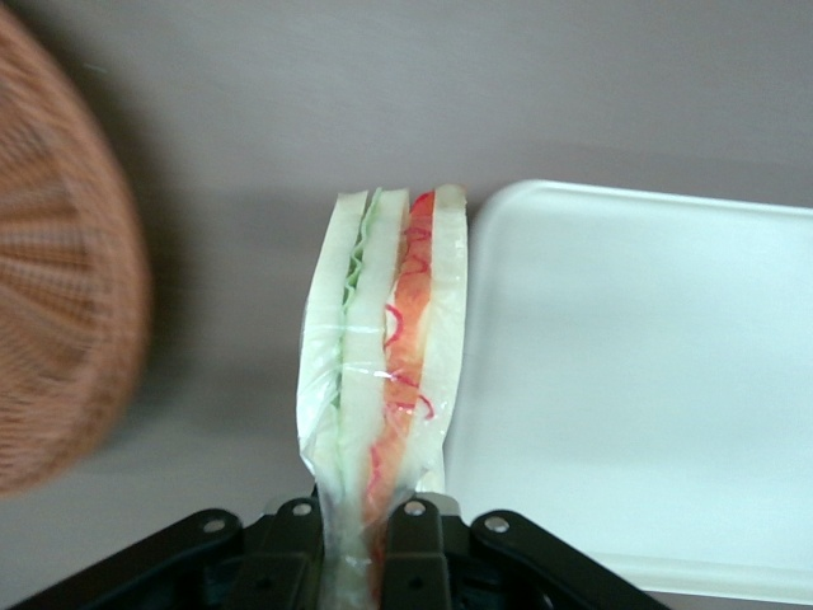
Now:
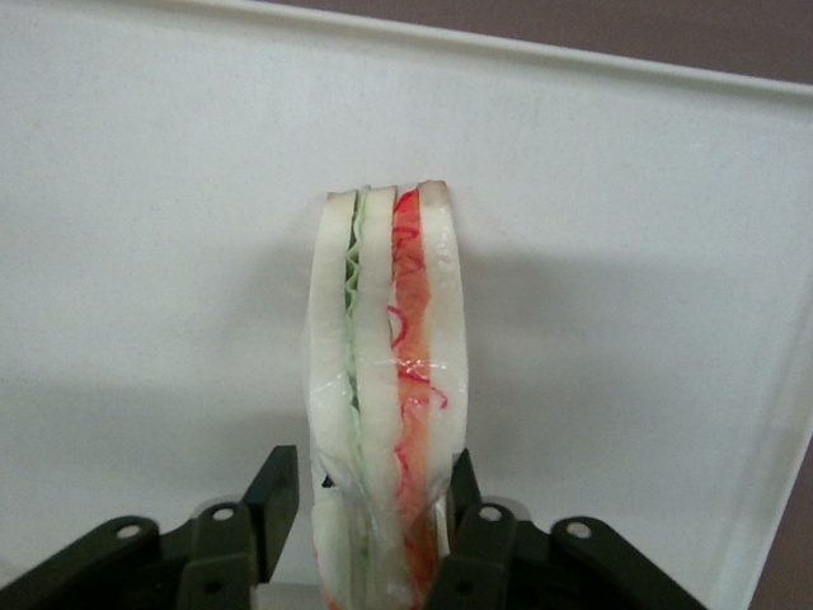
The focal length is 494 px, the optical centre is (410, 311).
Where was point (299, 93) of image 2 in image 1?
[732, 245]
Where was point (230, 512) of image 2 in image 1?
on the gripper
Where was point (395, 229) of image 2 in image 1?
moved
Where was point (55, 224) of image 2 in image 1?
[553, 328]
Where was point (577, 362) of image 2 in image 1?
out of view
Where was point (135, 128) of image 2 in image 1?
[619, 269]
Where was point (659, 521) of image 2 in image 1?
out of view
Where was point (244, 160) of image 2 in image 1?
[685, 287]
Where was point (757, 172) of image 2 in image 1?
out of view
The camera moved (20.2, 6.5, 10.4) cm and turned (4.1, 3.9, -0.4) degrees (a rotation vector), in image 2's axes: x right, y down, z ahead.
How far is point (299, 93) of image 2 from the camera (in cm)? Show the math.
Same point in image 1: (732, 245)
Lens distortion: small
With the camera's turn undone = (732, 245) rotated by (-4.1, -3.9, 0.4) degrees = (684, 285)
Disparity in x = 684 − 299 = 385 px
Pixels from centre = 684 − 410 = 274 px
Depth = (focal length × move right − pixels from centre × move ahead) / disparity = (494 × 20.2 − 274 × 10.4) / 385 = (9978.8 − 2849.6) / 385 = 7129.2 / 385 = 18.5 cm
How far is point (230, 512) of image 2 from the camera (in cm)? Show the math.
Same point in image 1: it moves with the camera, so can't triangulate
Depth by eye ≈ 11.5 cm
